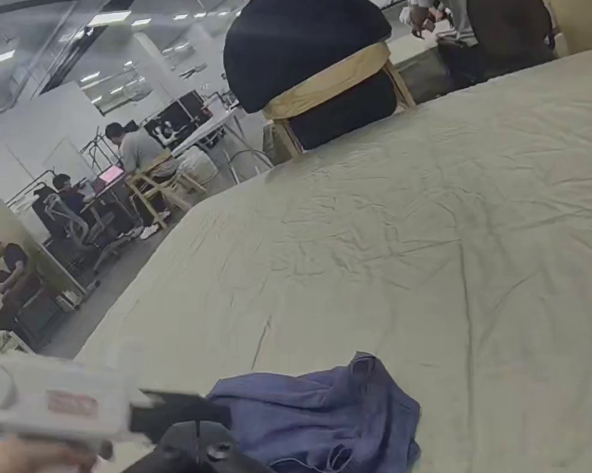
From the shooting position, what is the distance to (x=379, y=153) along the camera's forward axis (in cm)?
90.5

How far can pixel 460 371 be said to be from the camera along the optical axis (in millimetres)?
333

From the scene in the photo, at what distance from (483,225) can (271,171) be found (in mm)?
914

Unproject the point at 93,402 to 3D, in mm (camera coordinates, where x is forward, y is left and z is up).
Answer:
(206, 149, -127)

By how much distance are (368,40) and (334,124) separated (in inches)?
13.13

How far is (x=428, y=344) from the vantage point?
382 millimetres

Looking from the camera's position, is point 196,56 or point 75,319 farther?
point 196,56

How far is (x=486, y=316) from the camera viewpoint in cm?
37.1

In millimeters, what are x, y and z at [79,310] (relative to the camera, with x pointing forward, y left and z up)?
(2929, 2175, -728)

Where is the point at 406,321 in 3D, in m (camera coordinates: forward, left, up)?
(0.428, -0.146, -0.104)

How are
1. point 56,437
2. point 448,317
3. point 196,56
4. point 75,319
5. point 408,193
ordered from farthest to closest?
point 196,56 > point 75,319 > point 408,193 > point 448,317 > point 56,437

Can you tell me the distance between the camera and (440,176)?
0.663m

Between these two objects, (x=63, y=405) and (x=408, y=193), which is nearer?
(x=63, y=405)

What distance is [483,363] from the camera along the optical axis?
0.326m

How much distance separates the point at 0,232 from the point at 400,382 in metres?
3.896

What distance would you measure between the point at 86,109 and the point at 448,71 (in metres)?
6.416

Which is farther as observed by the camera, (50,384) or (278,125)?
(278,125)

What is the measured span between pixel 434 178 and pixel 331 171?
0.357 meters

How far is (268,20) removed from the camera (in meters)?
1.019

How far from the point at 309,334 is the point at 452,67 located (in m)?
1.758

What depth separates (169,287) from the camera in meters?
0.878

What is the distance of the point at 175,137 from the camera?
20.959 ft

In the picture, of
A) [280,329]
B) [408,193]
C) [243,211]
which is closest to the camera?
[280,329]
